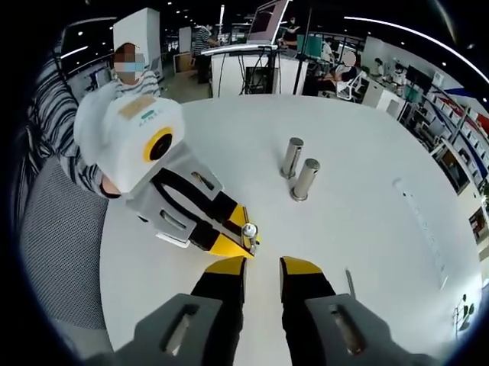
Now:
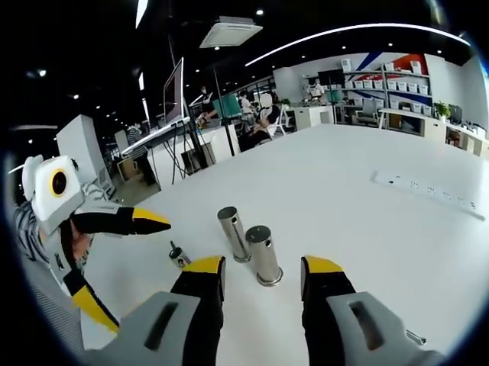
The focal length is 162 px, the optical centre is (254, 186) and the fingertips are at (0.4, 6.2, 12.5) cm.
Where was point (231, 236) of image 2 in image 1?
[288, 157]
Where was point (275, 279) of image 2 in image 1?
[301, 197]
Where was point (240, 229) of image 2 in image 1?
[298, 155]
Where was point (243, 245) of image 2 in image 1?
[292, 166]
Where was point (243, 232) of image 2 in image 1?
[299, 158]
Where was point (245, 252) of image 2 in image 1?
[291, 171]
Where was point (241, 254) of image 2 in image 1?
[287, 171]
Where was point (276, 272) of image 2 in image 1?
[304, 194]
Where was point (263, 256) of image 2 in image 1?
[308, 178]
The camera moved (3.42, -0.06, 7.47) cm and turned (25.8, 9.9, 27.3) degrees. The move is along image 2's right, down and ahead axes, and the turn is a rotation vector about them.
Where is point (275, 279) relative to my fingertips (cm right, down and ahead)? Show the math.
Same point in image 1: (301, 197)
Lens distortion: too large to triangulate
Estimated depth ≈ 13.4 cm
Right of the camera ≈ 2.0 cm
Down from the camera ≈ 8.7 cm
From the fingertips = (right, down, depth) − fingertips = (2.0, 8.7, 13.4) − (0.4, 6.2, 12.5) = (1.6, 2.5, 0.9) cm
Between the fingers? no
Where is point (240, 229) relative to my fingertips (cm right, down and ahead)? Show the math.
Same point in image 1: (298, 155)
Lens distortion: small
Corrected for the turn = (298, 155) rotated by (-25.8, -9.9, -27.3) degrees = (268, 217)
Parallax in x = 268 − 240 = 28 px
Pixels from centre = 268 − 254 = 14 px
Depth = (focal length × move right − pixels from centre × move ahead) ÷ parallax = (162 × 3.42 − 14 × 7.47) ÷ 28 = (554.04 − 104.58) ÷ 28 = 449.46 ÷ 28 = 16.1 cm
Right of the camera = (x − centre x) × depth ÷ focal length = (240 − 254) × 16.1 ÷ 162 = -1.4 cm
Down from the camera = (y − centre y) × depth ÷ focal length = (229 − 186) × 16.1 ÷ 162 = 4.3 cm
From the fingertips = (right, down, depth) − fingertips = (-1.4, 4.3, 16.1) − (0.4, 6.2, 12.5) = (-1.8, -1.9, 3.6) cm
Between the fingers? no
